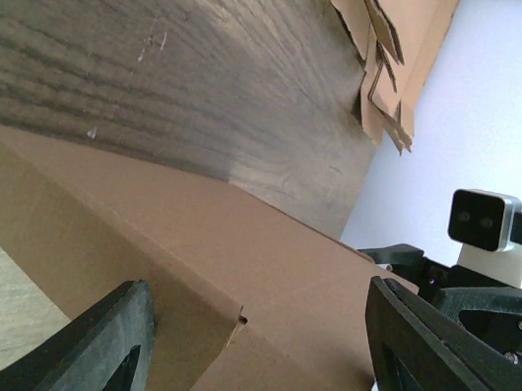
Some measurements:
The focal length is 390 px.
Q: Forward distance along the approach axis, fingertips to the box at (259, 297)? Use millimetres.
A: 6 mm.
